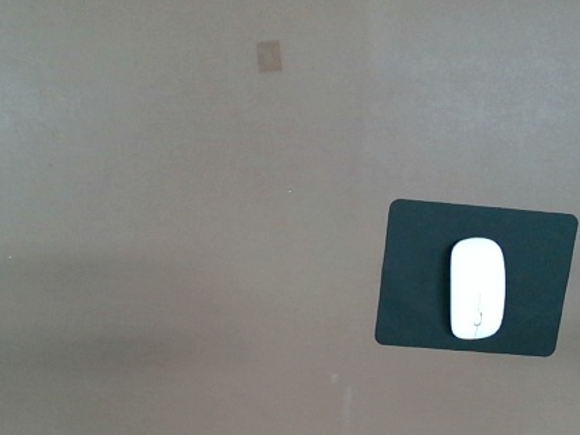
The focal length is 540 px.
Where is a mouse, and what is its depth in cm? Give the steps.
Position in the image: (477, 256)
Opposite edges: (477, 238), (477, 339)
Apparent size = 339 - 238 = 101 px
Actual size ~ 10.9 cm
Distance from the camera = focal length * actual size / apparent size = 540 * 10.9 / 101 = 58.3 cm
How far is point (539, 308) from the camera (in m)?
0.594
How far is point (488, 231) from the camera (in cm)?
57.6
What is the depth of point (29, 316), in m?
0.585
